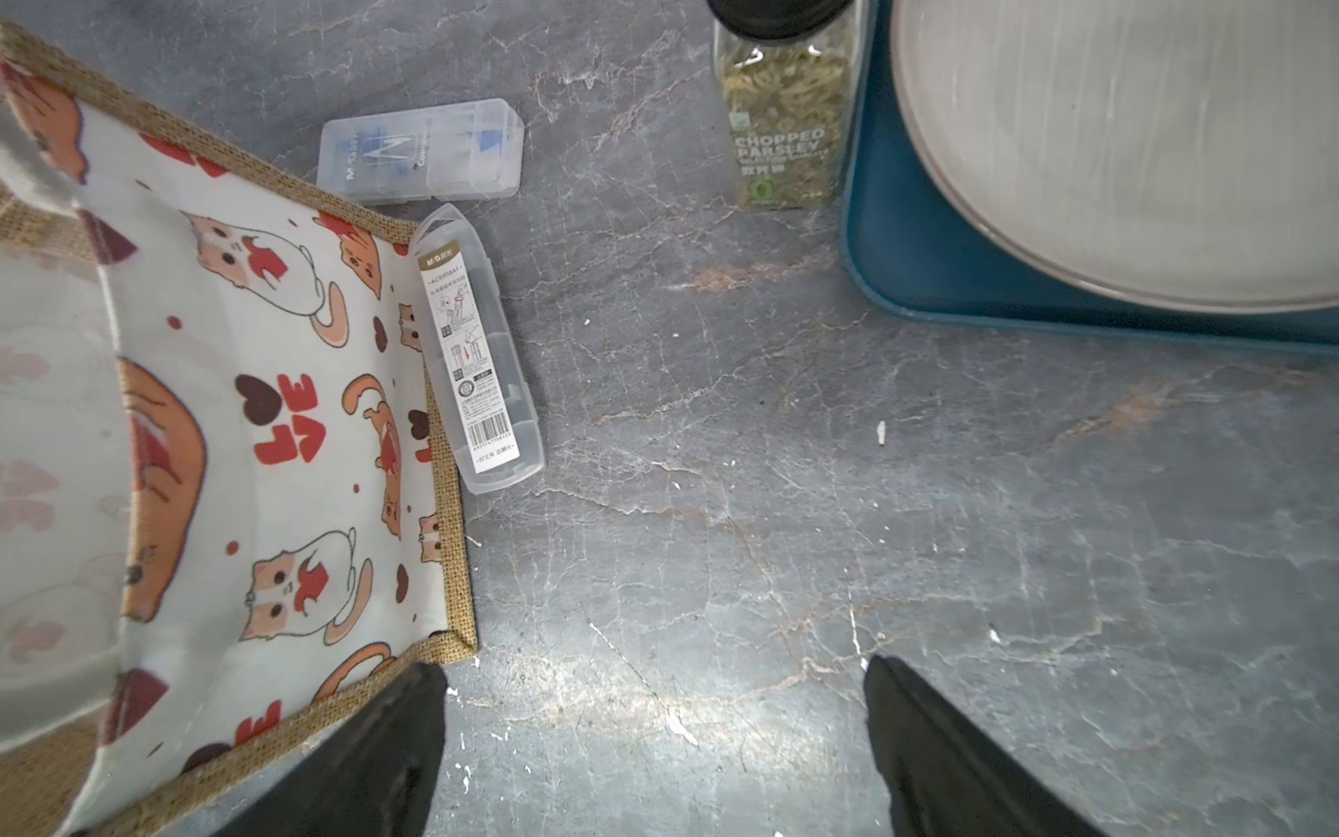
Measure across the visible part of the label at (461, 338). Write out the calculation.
Real size: about 11.0 cm
Edge pixels: (436, 249), (498, 465)
Size in the image = sqrt((498 - 436)^2 + (465 - 249)^2) = 225 px
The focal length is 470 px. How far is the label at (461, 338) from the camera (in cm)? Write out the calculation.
Depth = focal length * real size / size in the image = 470 * 11.0 / 225 = 23.0 cm
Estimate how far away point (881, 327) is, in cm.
19.8
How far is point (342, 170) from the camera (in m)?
0.267
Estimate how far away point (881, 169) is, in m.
0.196
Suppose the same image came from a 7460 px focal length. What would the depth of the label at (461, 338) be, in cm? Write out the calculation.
Depth = focal length * real size / size in the image = 7460 * 11.0 / 225 = 364.7 cm
